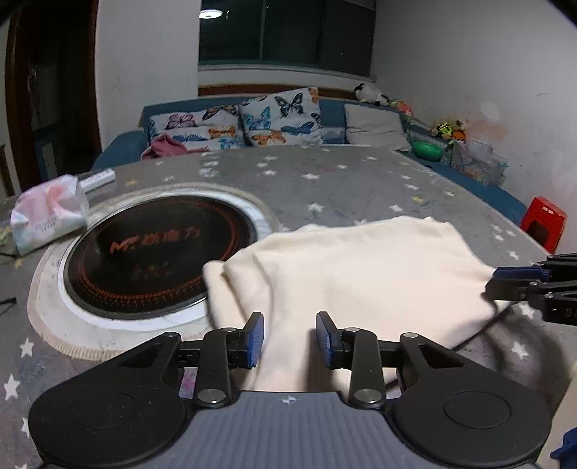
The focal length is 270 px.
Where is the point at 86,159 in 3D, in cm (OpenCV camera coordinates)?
(-245.8, -114.2, 239.0)

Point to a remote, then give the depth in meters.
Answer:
[97, 178], 0.387 meters

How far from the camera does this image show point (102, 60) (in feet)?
3.693

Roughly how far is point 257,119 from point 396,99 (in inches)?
62.72

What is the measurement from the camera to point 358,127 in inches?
77.91

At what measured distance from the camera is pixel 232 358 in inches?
3.89

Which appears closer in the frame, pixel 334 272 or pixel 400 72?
pixel 334 272

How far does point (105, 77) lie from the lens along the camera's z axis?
3.987 feet

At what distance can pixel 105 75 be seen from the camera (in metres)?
1.210

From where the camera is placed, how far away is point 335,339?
11.2 centimetres

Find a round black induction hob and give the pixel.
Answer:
(155, 255)

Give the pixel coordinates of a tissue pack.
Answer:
(47, 216)

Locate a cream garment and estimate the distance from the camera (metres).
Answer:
(361,274), 0.208 metres

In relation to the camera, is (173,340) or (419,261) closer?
(173,340)

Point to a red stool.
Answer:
[545,223]

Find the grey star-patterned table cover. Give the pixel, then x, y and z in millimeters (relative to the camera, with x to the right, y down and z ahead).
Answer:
(325, 180), at (59, -124, 436)

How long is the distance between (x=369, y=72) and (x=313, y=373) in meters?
3.486

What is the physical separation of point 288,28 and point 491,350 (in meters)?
3.044

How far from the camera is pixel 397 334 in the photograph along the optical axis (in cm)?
16.4

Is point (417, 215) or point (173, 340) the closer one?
point (173, 340)

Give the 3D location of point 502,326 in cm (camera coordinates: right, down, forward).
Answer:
(20.4, 7.0, 19.0)

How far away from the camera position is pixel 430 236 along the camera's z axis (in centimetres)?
26.4

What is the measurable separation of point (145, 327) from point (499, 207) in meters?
1.800
